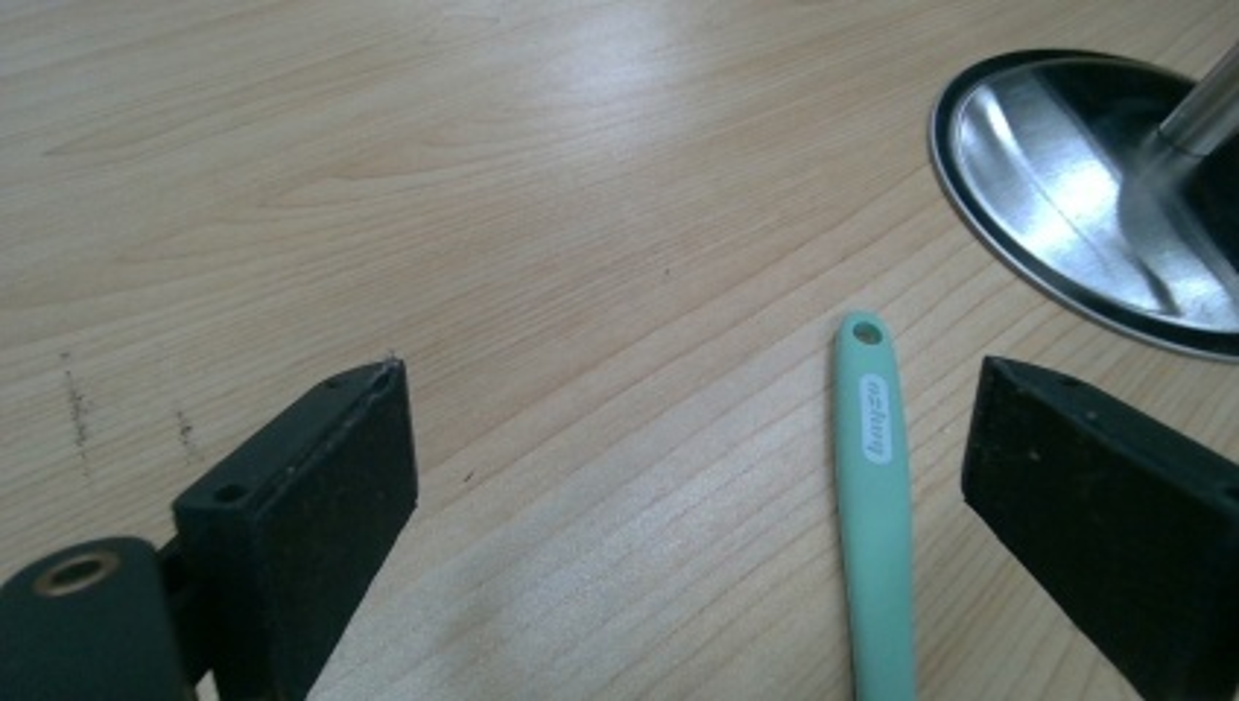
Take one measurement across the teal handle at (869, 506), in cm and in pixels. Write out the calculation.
Actual size ≈ 1.6 cm
Edge pixels: (840, 508), (910, 505)
Size in the image = √((910 - 840)² + (508 - 505)²) = 70 px
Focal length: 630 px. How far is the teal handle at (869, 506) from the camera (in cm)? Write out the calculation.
Depth = focal length × actual size / size in the image = 630 × 1.6 / 70 = 14.4 cm
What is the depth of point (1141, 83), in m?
0.235
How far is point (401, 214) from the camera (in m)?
0.191
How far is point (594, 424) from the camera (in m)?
0.159
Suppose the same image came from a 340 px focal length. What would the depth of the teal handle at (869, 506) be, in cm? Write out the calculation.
Depth = focal length × actual size / size in the image = 340 × 1.6 / 70 = 7.8 cm
